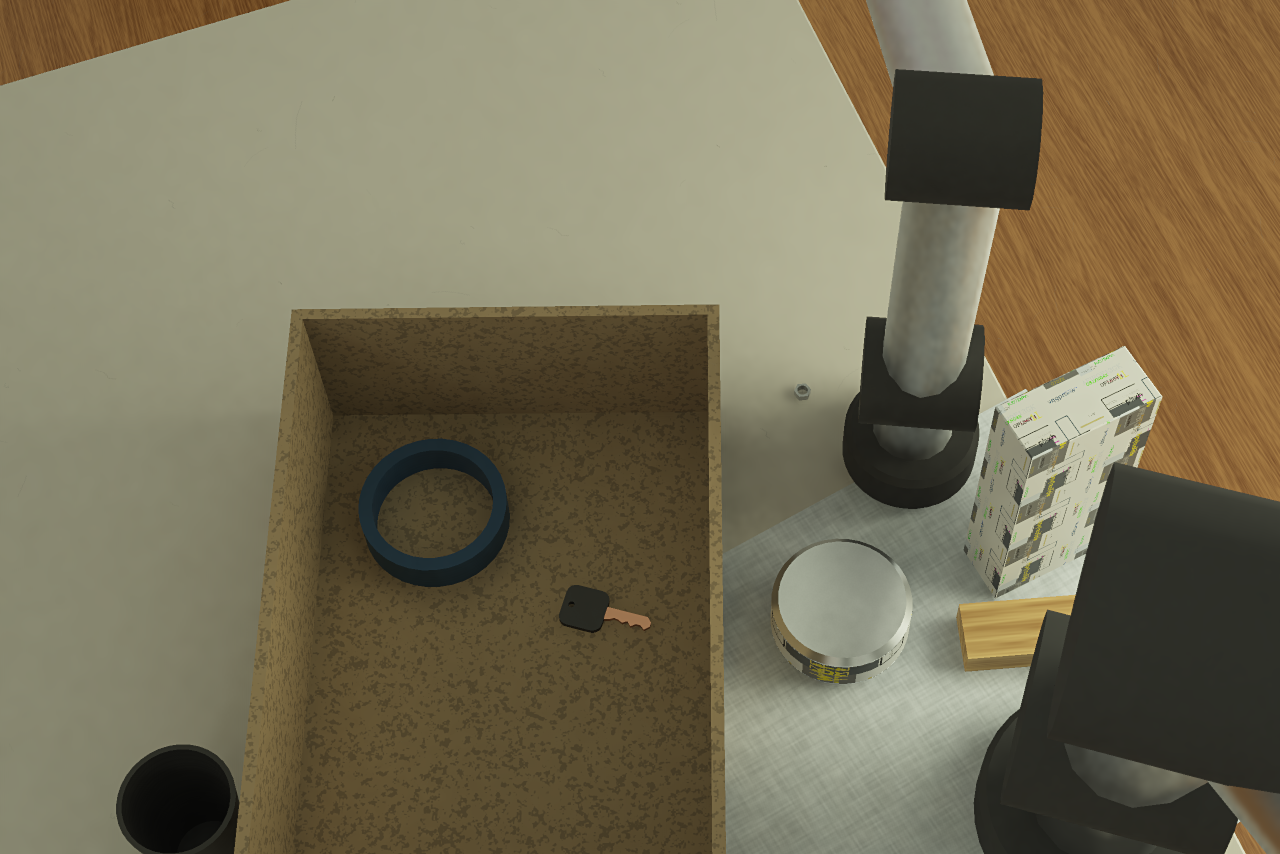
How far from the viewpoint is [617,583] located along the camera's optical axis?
1.322 metres

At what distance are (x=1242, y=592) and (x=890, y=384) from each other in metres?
0.521

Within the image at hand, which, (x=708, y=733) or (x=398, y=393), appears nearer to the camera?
(x=708, y=733)

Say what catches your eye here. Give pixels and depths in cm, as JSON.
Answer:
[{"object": "can", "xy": [841, 611], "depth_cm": 127.3}]

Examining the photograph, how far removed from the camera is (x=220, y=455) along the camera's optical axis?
4.533 ft

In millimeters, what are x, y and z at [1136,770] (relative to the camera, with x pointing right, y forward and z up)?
(218, 932, -151)

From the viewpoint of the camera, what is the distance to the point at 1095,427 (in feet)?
3.818

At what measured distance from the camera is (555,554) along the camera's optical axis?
4.376 ft

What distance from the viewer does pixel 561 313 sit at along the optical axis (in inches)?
50.53

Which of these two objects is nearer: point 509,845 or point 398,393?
point 509,845

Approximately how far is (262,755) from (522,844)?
0.563 feet

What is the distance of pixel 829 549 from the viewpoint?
129.3 cm

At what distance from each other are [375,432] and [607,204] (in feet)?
0.769

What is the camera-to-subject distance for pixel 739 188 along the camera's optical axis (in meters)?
1.473

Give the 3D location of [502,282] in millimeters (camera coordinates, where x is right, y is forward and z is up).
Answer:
(-93, 1441, 98)

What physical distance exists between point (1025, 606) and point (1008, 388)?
107.7 centimetres

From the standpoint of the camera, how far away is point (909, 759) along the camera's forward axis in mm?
1262
